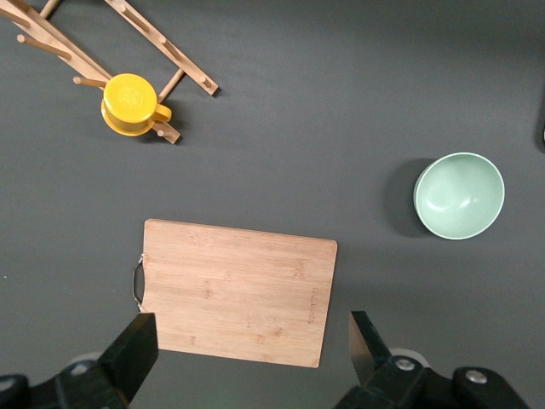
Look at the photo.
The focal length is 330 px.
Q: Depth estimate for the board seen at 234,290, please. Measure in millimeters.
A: 579 millimeters
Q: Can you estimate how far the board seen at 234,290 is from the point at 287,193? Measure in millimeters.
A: 192 millimeters
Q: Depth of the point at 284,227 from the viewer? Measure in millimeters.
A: 572 millimeters
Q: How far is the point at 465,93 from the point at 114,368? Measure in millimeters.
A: 603 millimeters
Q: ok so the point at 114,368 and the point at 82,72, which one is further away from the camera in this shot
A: the point at 82,72
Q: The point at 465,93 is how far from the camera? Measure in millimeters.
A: 529 millimeters
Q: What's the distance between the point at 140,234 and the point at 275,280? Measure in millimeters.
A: 251 millimeters
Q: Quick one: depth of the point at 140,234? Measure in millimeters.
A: 580 millimeters
